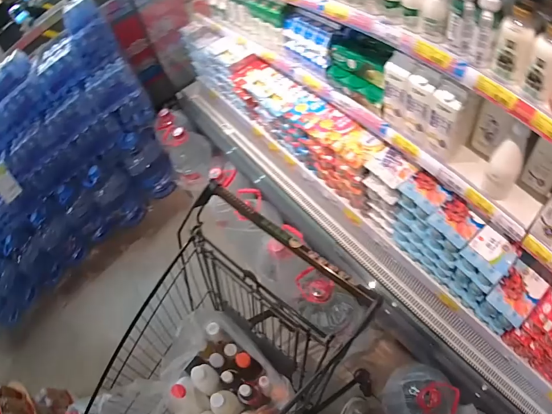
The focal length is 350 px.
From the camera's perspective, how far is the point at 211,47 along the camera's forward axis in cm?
136.9

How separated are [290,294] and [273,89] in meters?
0.740

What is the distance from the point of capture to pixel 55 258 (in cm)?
171.4

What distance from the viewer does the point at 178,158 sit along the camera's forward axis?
1745 mm

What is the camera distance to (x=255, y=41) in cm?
128.5

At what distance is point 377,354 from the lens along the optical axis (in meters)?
1.272

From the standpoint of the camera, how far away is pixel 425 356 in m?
1.092

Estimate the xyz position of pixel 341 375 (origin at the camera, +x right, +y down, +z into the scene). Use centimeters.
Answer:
(24.4, 68.3, 128.8)

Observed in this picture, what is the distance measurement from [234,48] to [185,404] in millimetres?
1299

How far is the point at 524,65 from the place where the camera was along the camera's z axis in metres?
0.474

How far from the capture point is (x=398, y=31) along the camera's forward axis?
673 mm

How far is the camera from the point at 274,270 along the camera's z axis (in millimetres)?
1205

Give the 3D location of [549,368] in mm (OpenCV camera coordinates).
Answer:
(776, 478, 704)

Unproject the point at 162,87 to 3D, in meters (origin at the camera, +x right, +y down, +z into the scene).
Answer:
(-0.732, -0.736, 2.024)

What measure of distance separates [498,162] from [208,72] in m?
1.349
